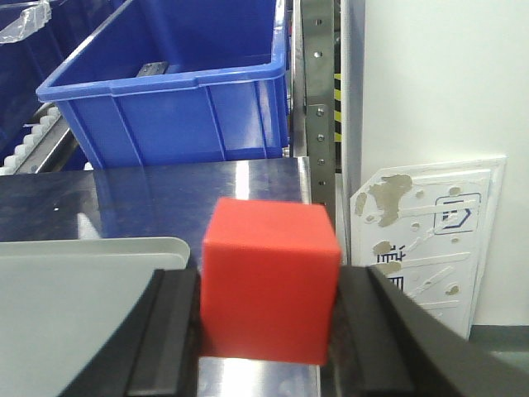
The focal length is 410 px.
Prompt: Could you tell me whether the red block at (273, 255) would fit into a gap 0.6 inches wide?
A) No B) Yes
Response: A)

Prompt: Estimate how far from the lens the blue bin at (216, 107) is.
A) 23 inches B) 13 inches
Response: A)

